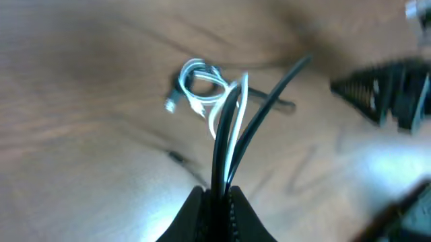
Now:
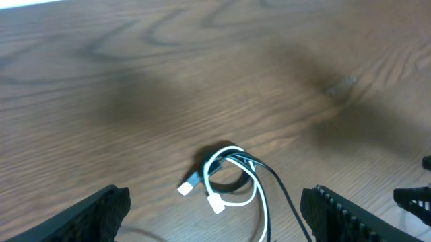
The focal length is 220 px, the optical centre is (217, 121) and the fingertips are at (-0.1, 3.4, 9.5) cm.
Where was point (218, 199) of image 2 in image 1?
[197, 101]
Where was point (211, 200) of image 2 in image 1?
[191, 104]
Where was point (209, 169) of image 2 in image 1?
[184, 82]
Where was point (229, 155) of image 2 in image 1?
[196, 70]
